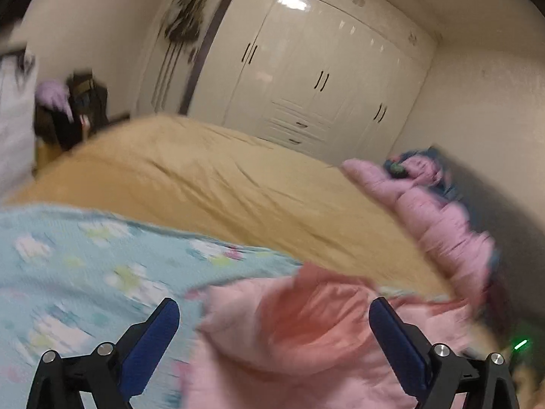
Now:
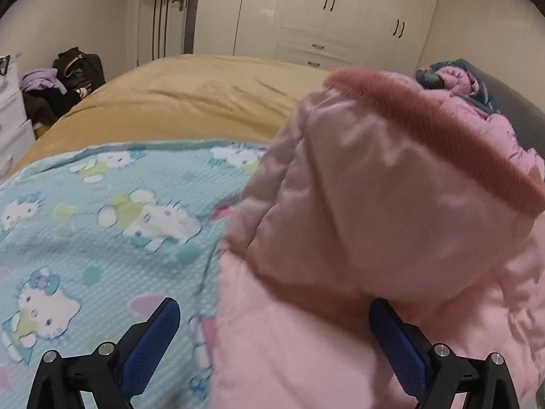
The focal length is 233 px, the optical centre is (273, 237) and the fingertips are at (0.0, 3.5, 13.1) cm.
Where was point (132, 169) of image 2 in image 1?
[130, 244]
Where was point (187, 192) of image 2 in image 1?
[170, 274]
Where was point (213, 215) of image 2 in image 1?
[186, 296]
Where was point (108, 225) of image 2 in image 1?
[113, 286]
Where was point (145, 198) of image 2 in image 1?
[140, 272]
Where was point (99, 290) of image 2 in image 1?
[107, 332]
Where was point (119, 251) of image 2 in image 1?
[122, 308]
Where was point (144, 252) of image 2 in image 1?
[141, 314]
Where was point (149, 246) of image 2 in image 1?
[144, 309]
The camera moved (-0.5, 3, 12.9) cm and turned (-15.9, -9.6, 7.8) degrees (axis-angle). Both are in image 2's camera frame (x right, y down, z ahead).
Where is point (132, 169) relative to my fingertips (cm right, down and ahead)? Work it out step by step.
Same point in image 1: (130, 244)
Lens distortion: large, but it mostly cancels out here
Corrected for the turn = (130, 244) rotated by (15.9, 9.6, -7.8) degrees = (175, 196)
Disparity in x = 175 − 132 = 43 px
Pixels from centre = 175 − 273 = -98 px
Depth = (focal length × move right − pixels from centre × move ahead) / disparity = (233 × (-0.5) − (-98) × 12.9) / 43 = (-116.5 − (-1264.2)) / 43 = 1147.7 / 43 = 26.7 cm
Right of the camera ≈ -19.2 cm
Down from the camera ≈ -9.3 cm
Offset = (right, down, depth) − fingertips = (-19.2, -9.3, 26.7) − (0.0, 3.5, 13.1) = (-19.2, -12.8, 13.6) cm
Is that point where the fingertips would close? no
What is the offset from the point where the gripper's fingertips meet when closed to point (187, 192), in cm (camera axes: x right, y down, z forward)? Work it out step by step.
Same point in image 1: (170, 274)
Lens distortion: too large to triangulate
Estimated depth ≈ 25.9 cm
Right of the camera ≈ -10.2 cm
Down from the camera ≈ -5.4 cm
Offset = (right, down, depth) − fingertips = (-10.2, -5.4, 25.9) − (0.0, 3.5, 13.1) = (-10.2, -8.9, 12.8) cm
Is that point where the fingertips would close? no
